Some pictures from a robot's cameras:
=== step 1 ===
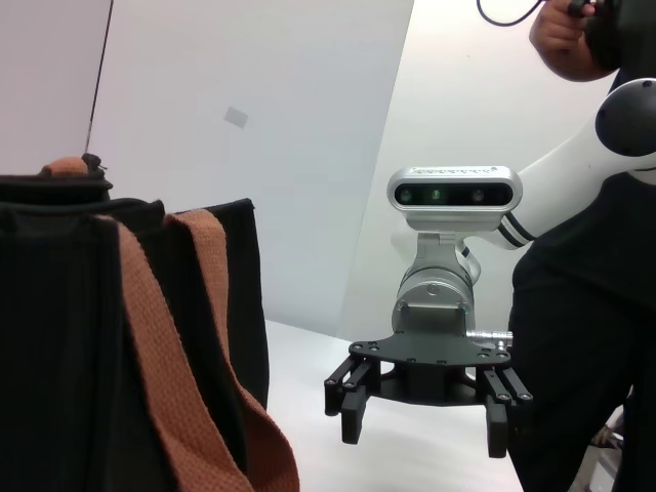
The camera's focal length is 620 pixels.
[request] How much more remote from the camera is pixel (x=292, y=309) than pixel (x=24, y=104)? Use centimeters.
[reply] About 15.5 cm.
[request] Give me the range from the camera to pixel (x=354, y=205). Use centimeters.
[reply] About 85.4 cm.
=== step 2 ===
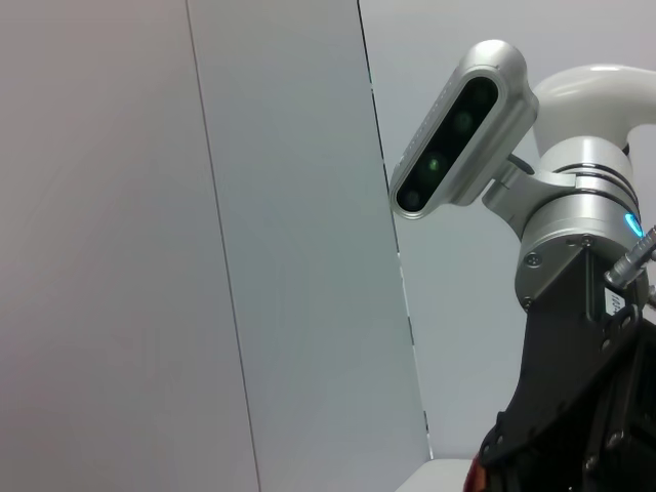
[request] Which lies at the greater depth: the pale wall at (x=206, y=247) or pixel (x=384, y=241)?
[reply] Pixel (x=384, y=241).
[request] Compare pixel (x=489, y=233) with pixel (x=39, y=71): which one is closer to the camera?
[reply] Pixel (x=39, y=71).
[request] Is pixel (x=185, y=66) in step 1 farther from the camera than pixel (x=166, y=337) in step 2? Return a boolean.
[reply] True
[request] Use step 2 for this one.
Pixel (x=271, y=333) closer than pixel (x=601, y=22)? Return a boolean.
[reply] True
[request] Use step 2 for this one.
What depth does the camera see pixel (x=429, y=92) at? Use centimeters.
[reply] About 88.3 cm.
